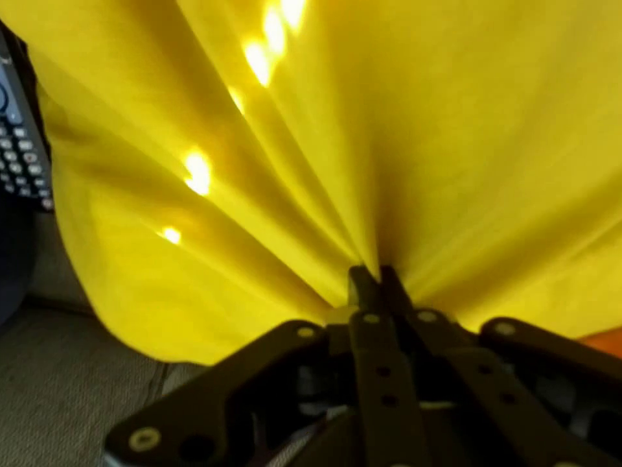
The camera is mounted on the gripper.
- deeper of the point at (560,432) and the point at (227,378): point at (227,378)
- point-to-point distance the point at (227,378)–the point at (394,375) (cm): 3.5
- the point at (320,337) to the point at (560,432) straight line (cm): 5.7
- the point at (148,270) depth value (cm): 27.3
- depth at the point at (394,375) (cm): 9.7
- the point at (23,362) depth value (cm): 38.6
